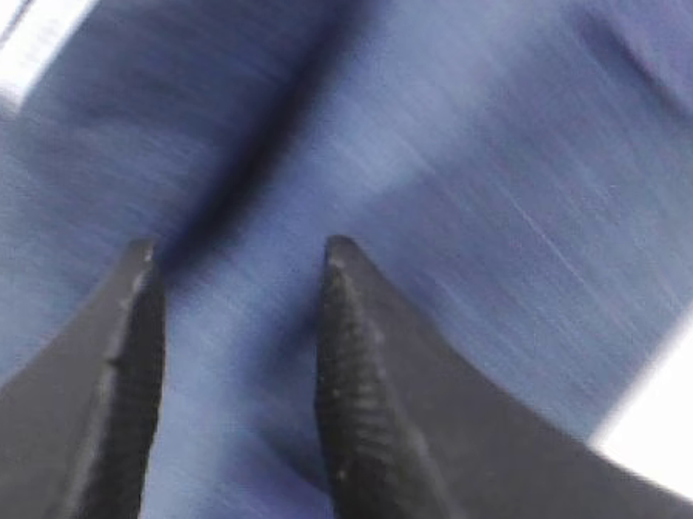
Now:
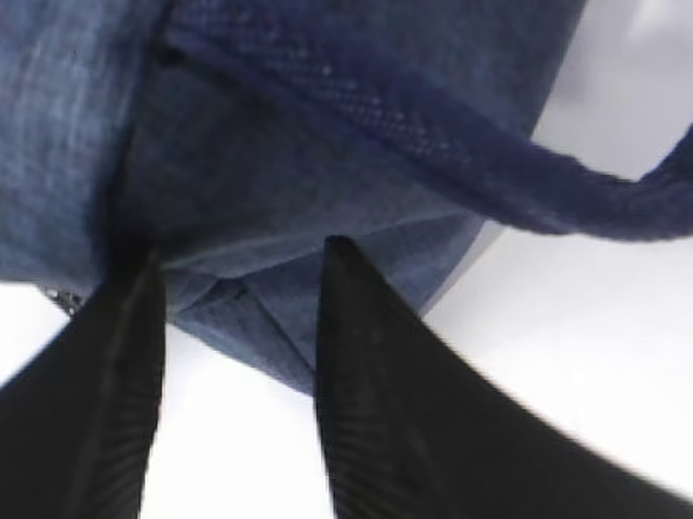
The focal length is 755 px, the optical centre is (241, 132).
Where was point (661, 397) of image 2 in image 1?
out of view
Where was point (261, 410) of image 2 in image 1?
out of view
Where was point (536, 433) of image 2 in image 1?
on the gripper
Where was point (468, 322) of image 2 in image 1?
out of view
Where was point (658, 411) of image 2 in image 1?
out of view
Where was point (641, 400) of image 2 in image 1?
out of view
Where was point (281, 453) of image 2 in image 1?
out of view
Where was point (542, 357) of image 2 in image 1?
out of view
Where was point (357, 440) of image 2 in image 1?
on the gripper
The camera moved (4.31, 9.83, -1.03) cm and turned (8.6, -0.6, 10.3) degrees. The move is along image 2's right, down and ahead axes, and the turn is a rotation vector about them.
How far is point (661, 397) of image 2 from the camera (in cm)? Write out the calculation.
In image 1: out of view, so can't triangulate
Depth ≈ 21.2 cm
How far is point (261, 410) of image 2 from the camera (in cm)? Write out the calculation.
In image 1: out of view, so can't triangulate
Depth ≈ 26.7 cm
